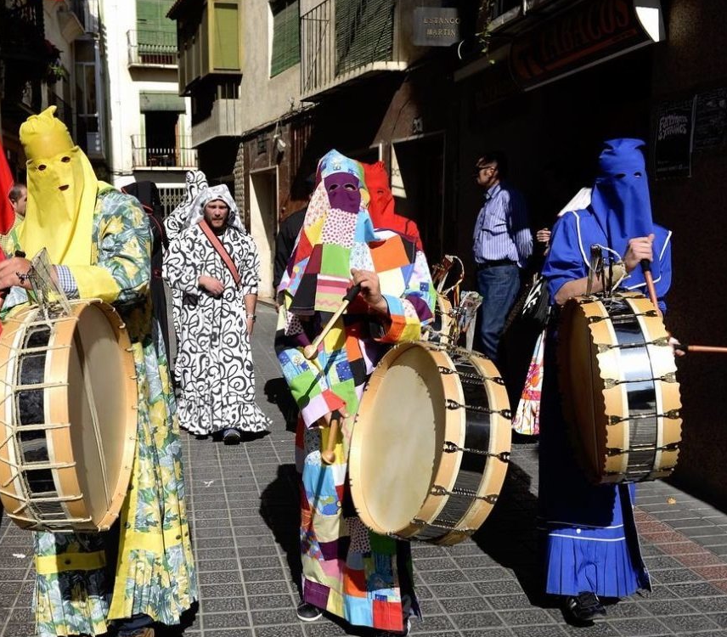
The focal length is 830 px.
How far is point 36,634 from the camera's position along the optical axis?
3.32 metres

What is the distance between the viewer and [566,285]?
3.40 metres

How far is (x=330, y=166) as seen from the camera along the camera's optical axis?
317 cm

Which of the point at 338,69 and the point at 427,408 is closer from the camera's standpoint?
the point at 427,408

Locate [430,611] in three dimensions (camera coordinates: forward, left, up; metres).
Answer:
(3.53, -0.29, -1.26)

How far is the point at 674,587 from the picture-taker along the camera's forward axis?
12.3 ft

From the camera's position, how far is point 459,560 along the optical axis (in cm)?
407

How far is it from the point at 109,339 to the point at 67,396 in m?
0.46

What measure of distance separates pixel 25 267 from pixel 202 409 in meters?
4.02

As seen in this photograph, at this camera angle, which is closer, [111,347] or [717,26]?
[111,347]

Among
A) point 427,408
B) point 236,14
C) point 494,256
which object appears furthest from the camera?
point 236,14

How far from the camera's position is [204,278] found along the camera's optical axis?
6415 millimetres

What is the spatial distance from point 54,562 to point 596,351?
2.07m

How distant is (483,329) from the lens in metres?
6.86

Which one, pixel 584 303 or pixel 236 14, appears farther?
pixel 236 14

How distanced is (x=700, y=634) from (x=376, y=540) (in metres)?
1.42

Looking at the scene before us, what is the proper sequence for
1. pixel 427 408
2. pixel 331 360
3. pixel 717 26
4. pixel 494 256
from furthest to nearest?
pixel 494 256 > pixel 717 26 > pixel 331 360 > pixel 427 408

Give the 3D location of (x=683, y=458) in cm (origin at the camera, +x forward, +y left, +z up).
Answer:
(521, -203, -89)

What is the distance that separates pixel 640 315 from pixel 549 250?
0.64 meters

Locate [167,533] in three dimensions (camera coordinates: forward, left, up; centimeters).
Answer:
(309, 73, -80)

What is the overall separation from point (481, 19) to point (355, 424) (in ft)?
19.4

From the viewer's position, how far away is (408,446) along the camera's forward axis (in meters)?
2.76

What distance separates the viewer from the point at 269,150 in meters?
15.9
